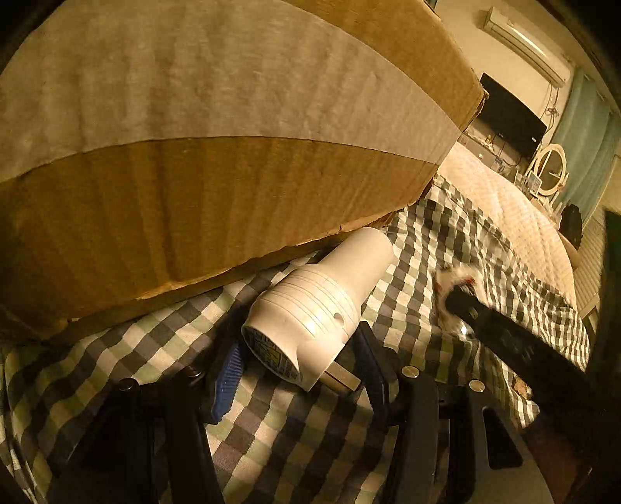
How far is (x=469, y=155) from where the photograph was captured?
34.3cm

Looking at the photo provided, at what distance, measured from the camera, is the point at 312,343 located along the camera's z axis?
0.084 meters

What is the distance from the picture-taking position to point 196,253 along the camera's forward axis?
66 millimetres

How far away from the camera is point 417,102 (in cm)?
6.5

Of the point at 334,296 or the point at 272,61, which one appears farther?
the point at 334,296

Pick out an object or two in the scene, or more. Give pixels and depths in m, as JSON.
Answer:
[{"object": "cardboard box", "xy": [194, 136], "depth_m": 0.038}, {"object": "white plug adapter", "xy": [310, 310], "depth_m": 0.089}, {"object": "checked cloth", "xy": [446, 240], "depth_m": 0.205}]

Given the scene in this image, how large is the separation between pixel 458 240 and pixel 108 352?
279mm

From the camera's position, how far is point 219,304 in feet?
0.356

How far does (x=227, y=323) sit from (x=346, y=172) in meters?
0.081

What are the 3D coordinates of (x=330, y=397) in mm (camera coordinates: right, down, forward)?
(12, 58, 92)

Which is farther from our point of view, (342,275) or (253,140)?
(342,275)

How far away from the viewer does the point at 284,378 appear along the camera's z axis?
91 mm

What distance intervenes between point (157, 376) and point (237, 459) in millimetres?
46

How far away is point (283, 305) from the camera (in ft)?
0.293

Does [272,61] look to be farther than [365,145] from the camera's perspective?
No

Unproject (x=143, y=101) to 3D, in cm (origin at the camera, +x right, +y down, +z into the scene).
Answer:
(-2.6, -2.7, 2.5)

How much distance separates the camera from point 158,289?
0.221 feet

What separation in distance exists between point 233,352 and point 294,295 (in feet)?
0.108
